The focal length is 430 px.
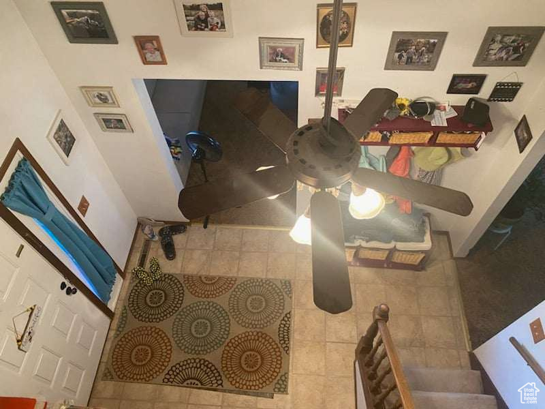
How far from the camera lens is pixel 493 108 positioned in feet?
10.5

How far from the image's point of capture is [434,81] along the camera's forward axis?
3.07m

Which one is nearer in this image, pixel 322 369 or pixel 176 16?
pixel 176 16

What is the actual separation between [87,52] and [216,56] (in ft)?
2.99

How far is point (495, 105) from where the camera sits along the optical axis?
10.4ft

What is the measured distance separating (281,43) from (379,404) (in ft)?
8.62

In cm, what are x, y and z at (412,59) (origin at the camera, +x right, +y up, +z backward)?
(94, 97, -291)

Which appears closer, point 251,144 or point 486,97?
point 486,97

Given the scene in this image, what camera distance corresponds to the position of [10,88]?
2.83 metres

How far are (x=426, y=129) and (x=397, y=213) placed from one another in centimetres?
130

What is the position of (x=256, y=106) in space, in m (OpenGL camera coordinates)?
(-0.06, 0.39, -1.71)

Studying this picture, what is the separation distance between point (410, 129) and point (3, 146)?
2775 mm

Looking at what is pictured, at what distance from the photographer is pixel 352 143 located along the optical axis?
137 cm

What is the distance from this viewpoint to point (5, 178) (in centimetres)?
286

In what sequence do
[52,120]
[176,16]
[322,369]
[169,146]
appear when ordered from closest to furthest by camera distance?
[176,16]
[52,120]
[322,369]
[169,146]

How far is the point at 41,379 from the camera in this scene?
10.9 feet

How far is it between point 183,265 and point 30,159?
206 cm

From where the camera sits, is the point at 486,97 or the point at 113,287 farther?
the point at 113,287

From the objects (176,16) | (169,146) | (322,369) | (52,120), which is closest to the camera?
(176,16)

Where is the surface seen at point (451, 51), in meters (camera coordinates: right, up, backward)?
(1.17, 1.00, -2.85)

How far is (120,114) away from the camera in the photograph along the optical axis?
3549 mm

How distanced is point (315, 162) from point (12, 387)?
291 cm

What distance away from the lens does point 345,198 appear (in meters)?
4.07
